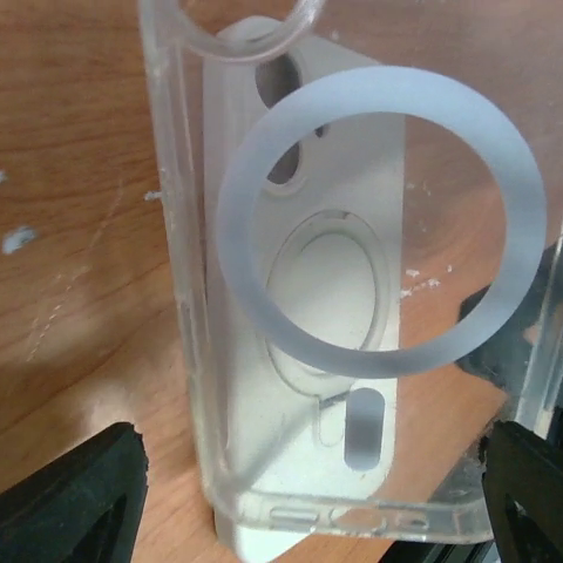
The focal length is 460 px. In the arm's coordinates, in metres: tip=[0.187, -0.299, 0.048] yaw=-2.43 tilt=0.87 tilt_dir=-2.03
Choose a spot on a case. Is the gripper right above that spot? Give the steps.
Case: pixel (388, 170)
Going straight down, the gripper lands at: (212, 405)
Offset right in the image ≈ 0.067 m
Offset up in the image ≈ 0.064 m
Image right, in the arm's axes = (cos(yaw), sin(yaw)) = (cos(-2.43), sin(-2.43)) = (-0.757, -0.653)
Image up, in the arm's axes = (-sin(yaw), cos(yaw)) = (0.653, -0.757)
Move = offset right · image right + offset up · image up = 0.067 · (-0.757, -0.653) + 0.064 · (0.653, -0.757) = (-0.009, -0.092) m
Goal = tip + move = (0.187, -0.299) + (-0.009, -0.092) = (0.178, -0.391) m
Distance to move = √((-0.009)² + (-0.092)²) = 0.092 m
Lined up (within 0.02 m)? 0.092 ≥ 0.02, so no
